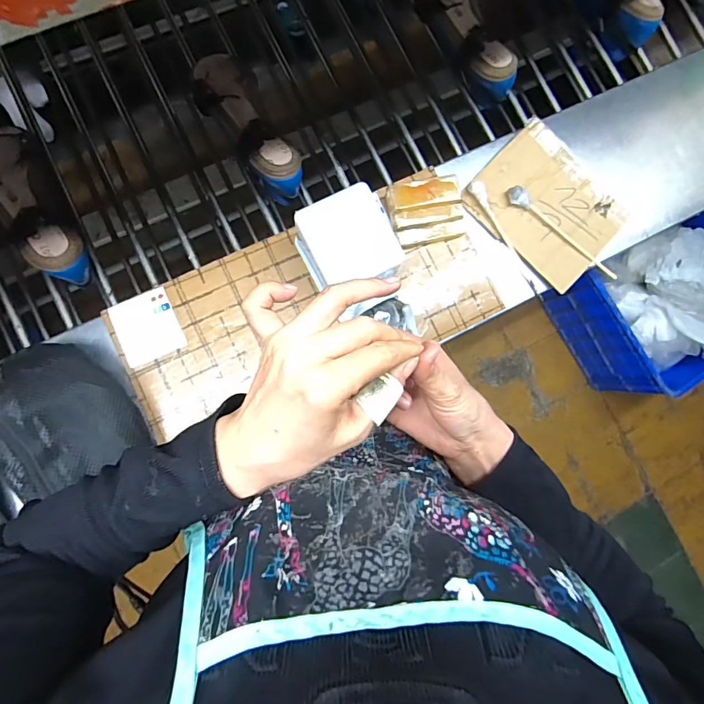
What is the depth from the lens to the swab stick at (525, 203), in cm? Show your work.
Edge pixels: (513, 186), (612, 280)
Real size across the view ~ 19.7 cm
Size in the image = sqrt((612 - 513)**2 + (280 - 186)**2) = 137 px
Focal length ~ 420 px
Distance from the camera = focal length * real size / size in the image = 420 * 19.7 / 137 = 60.4 cm
